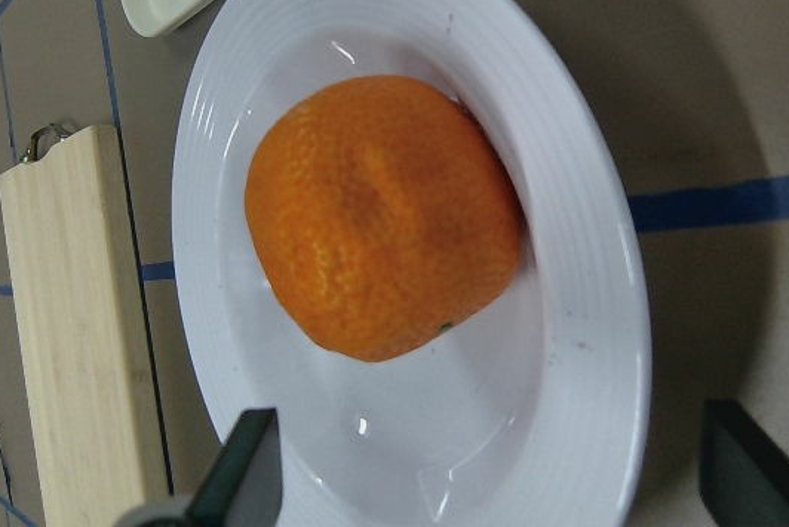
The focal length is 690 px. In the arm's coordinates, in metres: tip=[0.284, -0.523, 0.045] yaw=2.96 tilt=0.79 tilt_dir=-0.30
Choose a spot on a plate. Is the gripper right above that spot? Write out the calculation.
Plate: at (509, 422)
Spot straight below the gripper: (534, 398)
Offset right in the image ~ -0.019 m
Offset up in the image ~ -0.016 m
Image right, in the arm's axes = (cos(yaw), sin(yaw)) = (cos(2.96), sin(2.96)) = (-0.984, 0.181)
Image up, in the arm's axes = (-sin(yaw), cos(yaw)) = (-0.181, -0.984)
Move = offset right * image right + offset up * image up = -0.019 * (-0.984, 0.181) + (-0.016) * (-0.181, -0.984) = (0.022, 0.012) m
New position = tip + move = (0.284, -0.523) + (0.022, 0.012) = (0.306, -0.511) m
Length of the move = sqrt(0.022**2 + 0.012**2) = 0.025 m
Lined up (within 0.02 m)? 0.025 >= 0.02, so no
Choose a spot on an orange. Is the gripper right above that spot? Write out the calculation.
Orange: at (380, 201)
Spot straight below the gripper: (534, 398)
Offset right in the image ~ -0.018 m
Offset up in the image ~ 0.051 m
Image right, in the arm's axes = (cos(yaw), sin(yaw)) = (cos(2.96), sin(2.96)) = (-0.984, 0.181)
Image up, in the arm's axes = (-sin(yaw), cos(yaw)) = (-0.181, -0.984)
Move = offset right * image right + offset up * image up = -0.018 * (-0.984, 0.181) + 0.051 * (-0.181, -0.984) = (0.008, -0.053) m
New position = tip + move = (0.284, -0.523) + (0.008, -0.053) = (0.292, -0.576) m
Length of the move = sqrt(0.008**2 + (-0.053)**2) = 0.054 m
Lined up (within 0.02 m)? 0.054 >= 0.02, so no
